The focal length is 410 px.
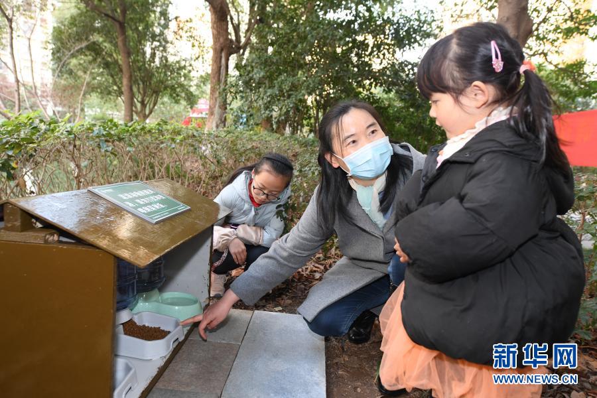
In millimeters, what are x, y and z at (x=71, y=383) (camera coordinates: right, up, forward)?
(-834, -678, 1512)

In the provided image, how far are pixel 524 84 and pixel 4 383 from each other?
2123 mm

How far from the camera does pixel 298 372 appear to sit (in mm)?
2203

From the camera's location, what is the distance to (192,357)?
7.52 ft

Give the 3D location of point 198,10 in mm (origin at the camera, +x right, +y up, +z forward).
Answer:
(-4344, 8213, 17859)

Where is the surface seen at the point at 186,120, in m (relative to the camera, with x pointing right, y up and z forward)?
(-3.46, 2.42, 12.64)

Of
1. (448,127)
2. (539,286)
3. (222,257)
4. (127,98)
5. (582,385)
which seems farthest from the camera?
(127,98)

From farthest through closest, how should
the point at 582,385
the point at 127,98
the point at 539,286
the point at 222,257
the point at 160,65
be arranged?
the point at 160,65
the point at 127,98
the point at 222,257
the point at 582,385
the point at 539,286

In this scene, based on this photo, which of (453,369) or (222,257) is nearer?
(453,369)

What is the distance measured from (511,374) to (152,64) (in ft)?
66.7

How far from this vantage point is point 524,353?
138cm

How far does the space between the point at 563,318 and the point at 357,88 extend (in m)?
6.94

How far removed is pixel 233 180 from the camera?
11.3 ft

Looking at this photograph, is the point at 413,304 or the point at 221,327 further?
the point at 221,327

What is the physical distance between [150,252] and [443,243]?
1.00 m

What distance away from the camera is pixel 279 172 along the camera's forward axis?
3053mm

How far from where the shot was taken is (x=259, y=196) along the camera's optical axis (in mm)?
3148

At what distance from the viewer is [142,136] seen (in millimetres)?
4238

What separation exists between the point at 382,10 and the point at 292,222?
5182mm

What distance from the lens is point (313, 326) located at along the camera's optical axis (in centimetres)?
247

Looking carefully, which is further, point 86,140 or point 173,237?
point 86,140

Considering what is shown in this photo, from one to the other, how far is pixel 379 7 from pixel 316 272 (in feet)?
18.9

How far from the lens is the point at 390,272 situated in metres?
2.23
